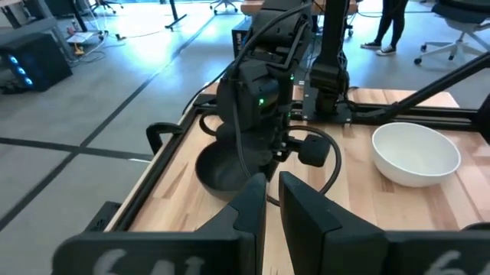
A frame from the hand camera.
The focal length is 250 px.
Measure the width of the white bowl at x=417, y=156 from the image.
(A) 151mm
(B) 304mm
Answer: (A) 151mm
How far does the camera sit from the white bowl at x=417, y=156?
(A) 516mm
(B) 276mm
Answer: (A) 516mm
